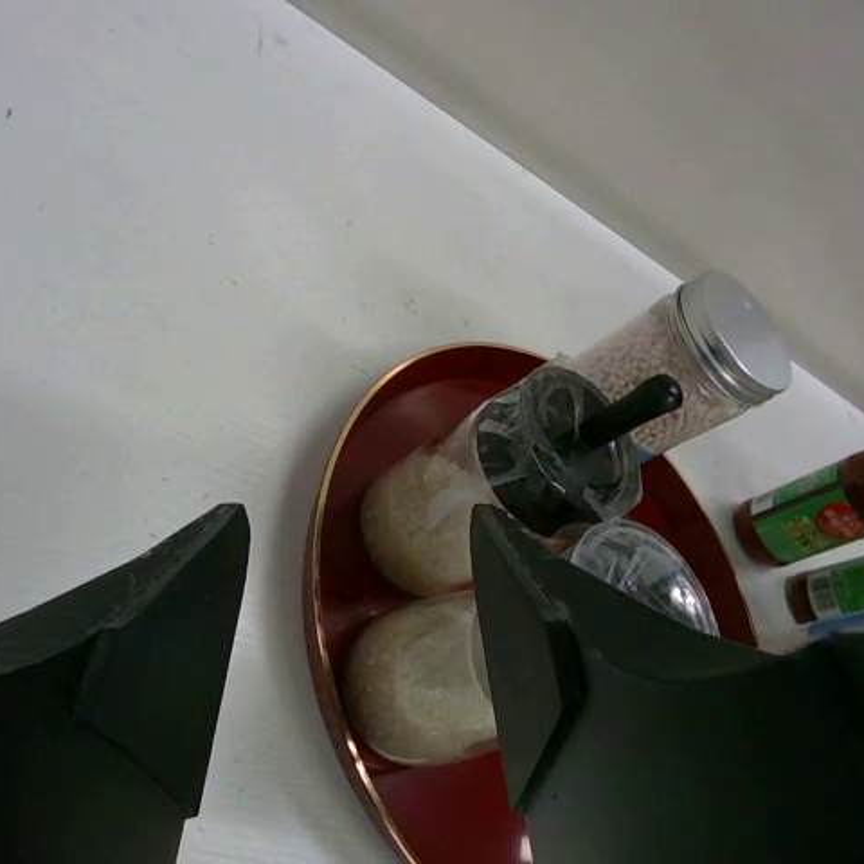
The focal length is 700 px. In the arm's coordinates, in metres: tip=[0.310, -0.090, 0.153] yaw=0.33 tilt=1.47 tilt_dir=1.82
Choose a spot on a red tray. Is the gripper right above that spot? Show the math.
Red tray: pixel (441, 814)
Going straight down, the gripper lands at: (144, 664)
Error right in the image ~ 0.129 m
Error up in the image ~ -0.043 m
Image right, in the arm's axes = (cos(yaw), sin(yaw)) = (cos(0.33), sin(0.33)) = (0.946, 0.324)
Image up, in the arm's axes = (-sin(yaw), cos(yaw)) = (-0.324, 0.946)
Move = error right * image right + error up * image up = 0.129 * (0.946, 0.324) + (-0.043) * (-0.324, 0.946) = (0.136, 0.001) m
Goal = tip + move = (0.310, -0.090) + (0.136, 0.001) = (0.446, -0.089) m
Distance to move = sqrt(0.136**2 + 0.001**2) = 0.136 m
Lined up (within 0.02 m)? 0.136 >= 0.02, so no
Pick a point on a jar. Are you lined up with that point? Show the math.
Jar: pixel (706, 333)
Going straight down, the gripper lands at: (144, 664)
Error right in the image ~ 0.145 m
Error up in the image ~ 0.110 m
Image right, in the arm's axes = (cos(yaw), sin(yaw)) = (cos(0.33), sin(0.33)) = (0.946, 0.324)
Image up, in the arm's axes = (-sin(yaw), cos(yaw)) = (-0.324, 0.946)
Move = error right * image right + error up * image up = 0.145 * (0.946, 0.324) + 0.110 * (-0.324, 0.946) = (0.102, 0.151) m
Goal = tip + move = (0.310, -0.090) + (0.102, 0.151) = (0.412, 0.061) m
Distance to move = sqrt(0.102**2 + 0.151**2) = 0.182 m
Lined up (within 0.02 m)? 0.182 >= 0.02, so no
